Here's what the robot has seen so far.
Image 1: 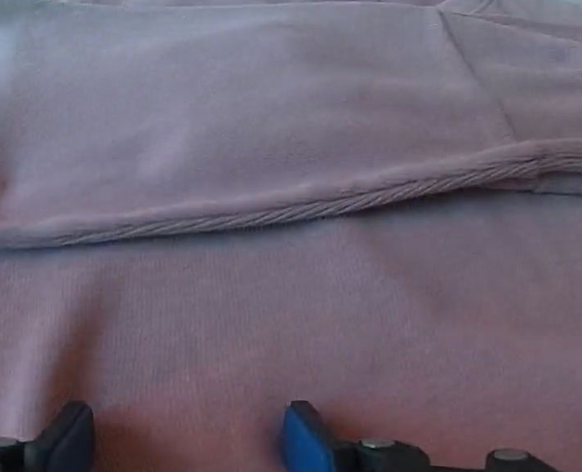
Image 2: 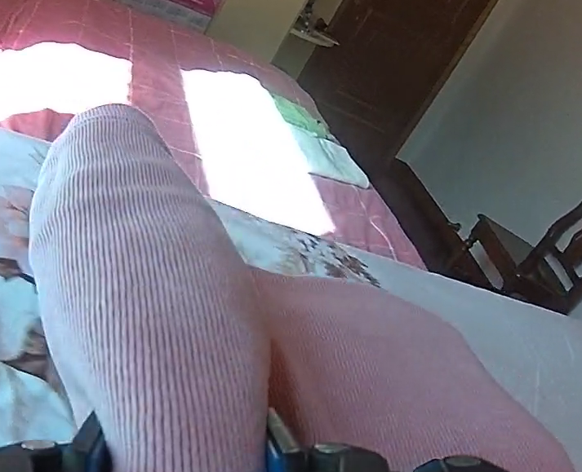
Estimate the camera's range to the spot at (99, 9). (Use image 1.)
316 mm.
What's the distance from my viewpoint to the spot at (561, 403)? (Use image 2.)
The spot at (561, 403) sits about 615 mm away.
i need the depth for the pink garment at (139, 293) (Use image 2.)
The pink garment at (139, 293) sits about 163 mm away.
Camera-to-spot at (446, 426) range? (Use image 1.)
The camera is 160 mm from the spot at (446, 426).
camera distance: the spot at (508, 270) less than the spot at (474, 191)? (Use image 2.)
Yes
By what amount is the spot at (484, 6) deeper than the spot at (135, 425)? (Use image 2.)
Depth difference is 3209 mm.
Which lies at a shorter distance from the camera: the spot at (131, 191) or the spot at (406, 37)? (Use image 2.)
The spot at (131, 191) is closest.
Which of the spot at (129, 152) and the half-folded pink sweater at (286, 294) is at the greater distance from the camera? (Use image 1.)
I'd go with the spot at (129, 152).
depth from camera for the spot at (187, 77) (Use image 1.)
About 263 mm.
